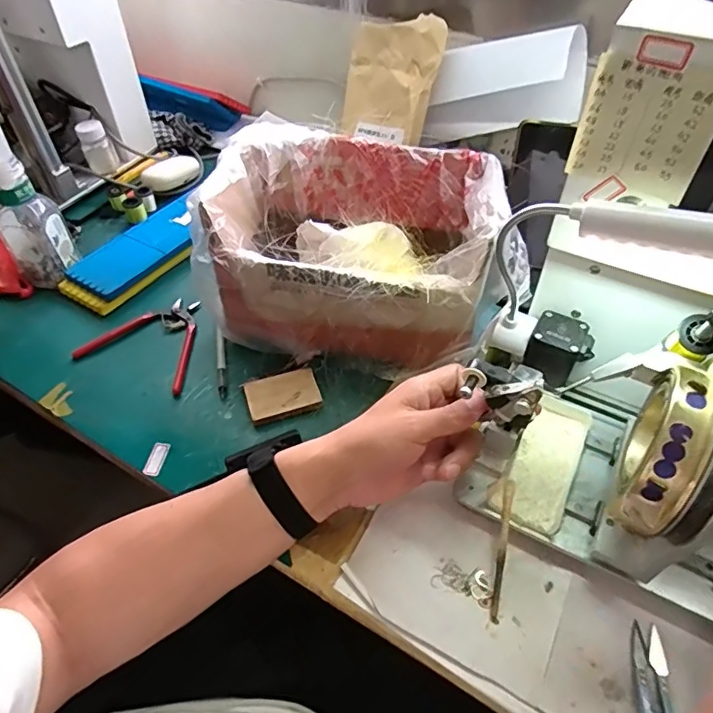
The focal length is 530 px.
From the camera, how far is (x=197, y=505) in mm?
410

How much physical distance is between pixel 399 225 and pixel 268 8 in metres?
0.494

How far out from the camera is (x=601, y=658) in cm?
38.6

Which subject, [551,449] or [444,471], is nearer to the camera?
[444,471]

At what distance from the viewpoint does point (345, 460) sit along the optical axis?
40.6 centimetres

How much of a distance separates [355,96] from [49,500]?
2.647 feet

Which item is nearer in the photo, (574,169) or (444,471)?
(574,169)

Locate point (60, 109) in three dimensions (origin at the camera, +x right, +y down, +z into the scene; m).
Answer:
(-0.426, -0.356, 0.765)

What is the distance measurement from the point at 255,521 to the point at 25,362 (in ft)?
1.114

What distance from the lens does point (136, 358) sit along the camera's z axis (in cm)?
57.9

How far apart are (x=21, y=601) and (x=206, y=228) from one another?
1.079 ft

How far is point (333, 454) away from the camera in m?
0.408

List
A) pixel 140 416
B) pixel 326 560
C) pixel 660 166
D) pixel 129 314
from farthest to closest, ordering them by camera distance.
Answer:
pixel 129 314, pixel 140 416, pixel 326 560, pixel 660 166

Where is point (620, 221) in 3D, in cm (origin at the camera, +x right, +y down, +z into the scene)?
(15.3, -7.8, 30.7)

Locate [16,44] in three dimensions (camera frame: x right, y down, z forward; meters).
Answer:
(-0.449, -0.412, 0.701)

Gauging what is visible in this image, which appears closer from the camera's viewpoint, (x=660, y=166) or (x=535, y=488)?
(x=660, y=166)

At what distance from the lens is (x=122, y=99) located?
30.45 inches

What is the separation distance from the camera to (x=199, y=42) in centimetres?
95.5

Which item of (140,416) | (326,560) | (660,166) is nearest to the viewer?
(660,166)

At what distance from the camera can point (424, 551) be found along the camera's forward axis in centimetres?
44.1

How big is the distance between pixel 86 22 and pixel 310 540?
689 millimetres

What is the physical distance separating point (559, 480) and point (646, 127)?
28.1 centimetres

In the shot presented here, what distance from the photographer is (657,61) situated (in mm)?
299
